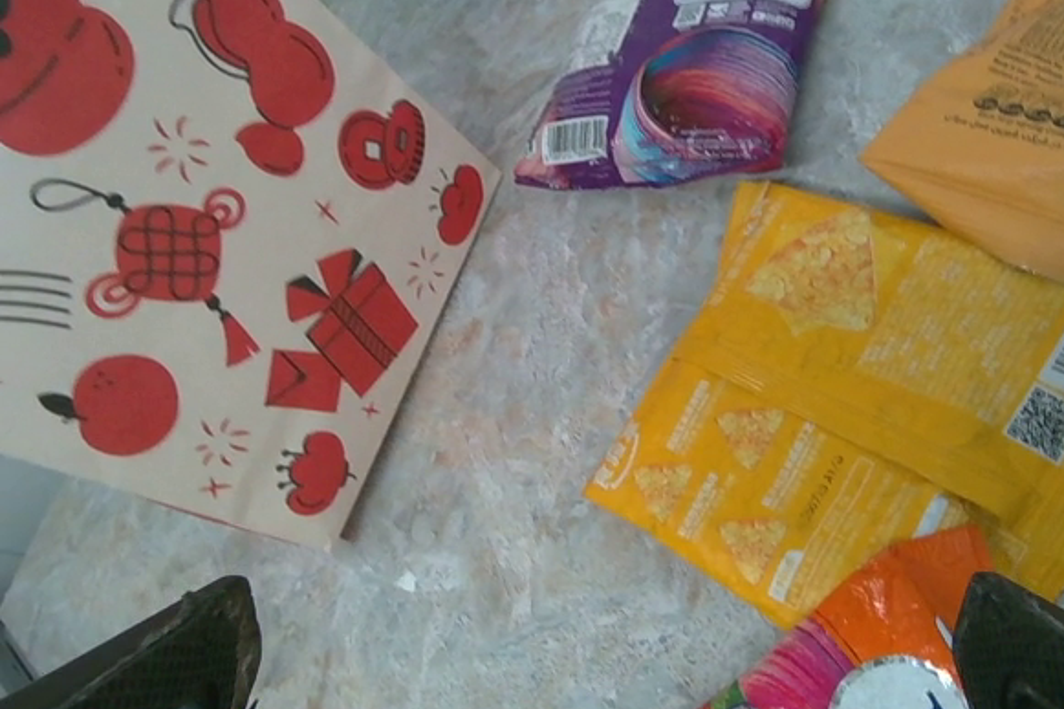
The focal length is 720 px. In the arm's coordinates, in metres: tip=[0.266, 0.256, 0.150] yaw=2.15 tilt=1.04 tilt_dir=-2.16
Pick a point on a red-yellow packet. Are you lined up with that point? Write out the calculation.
Red-yellow packet: pixel (856, 704)
Where the gripper would land if lowered vertically: (859, 658)
Gap right in the image ≈ -0.003 m
Gap up in the image ≈ -0.010 m
Image right, in the arm's axes = (cos(yaw), sin(yaw)) = (cos(2.15), sin(2.15)) = (-0.547, 0.837)
Image up, in the arm's axes = (-sin(yaw), cos(yaw)) = (-0.837, -0.547)
Move = gap right × image right + gap up × image up = -0.003 × (-0.547, 0.837) + (-0.010) × (-0.837, -0.547) = (0.010, 0.003) m
Goal = tip + move = (0.266, 0.256) + (0.010, 0.003) = (0.276, 0.259) m
Length of the move = √(0.010² + 0.003²) = 0.010 m
Lined up (within 0.02 m)? 0.010 < 0.02, so yes
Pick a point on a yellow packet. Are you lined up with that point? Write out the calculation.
Yellow packet: pixel (1019, 389)
Where the gripper would land if lowered vertically: (859, 658)
Gap right in the image ≈ 0.049 m
Gap up in the image ≈ 0.065 m
Image right, in the arm's axes = (cos(yaw), sin(yaw)) = (cos(2.15), sin(2.15)) = (-0.547, 0.837)
Image up, in the arm's axes = (-sin(yaw), cos(yaw)) = (-0.837, -0.547)
Move = gap right × image right + gap up × image up = 0.049 × (-0.547, 0.837) + 0.065 × (-0.837, -0.547) = (-0.081, 0.005) m
Goal = tip + move = (0.266, 0.256) + (-0.081, 0.005) = (0.185, 0.261) m
Length of the move = √((-0.081)² + 0.005²) = 0.081 m
Lined up (within 0.02 m)? 0.081 ≥ 0.02, so no
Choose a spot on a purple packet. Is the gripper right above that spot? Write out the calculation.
Purple packet: pixel (678, 94)
Where the gripper would land if lowered vertically: (859, 658)
Gap right in the image ≈ -0.035 m
Gap up in the image ≈ 0.207 m
Image right, in the arm's axes = (cos(yaw), sin(yaw)) = (cos(2.15), sin(2.15)) = (-0.547, 0.837)
Image up, in the arm's axes = (-sin(yaw), cos(yaw)) = (-0.837, -0.547)
Move = gap right × image right + gap up × image up = -0.035 × (-0.547, 0.837) + 0.207 × (-0.837, -0.547) = (-0.154, -0.143) m
Goal = tip + move = (0.266, 0.256) + (-0.154, -0.143) = (0.112, 0.113) m
Length of the move = √((-0.154)² + (-0.143)²) = 0.210 m
Lined up (within 0.02 m)? 0.210 ≥ 0.02, so no
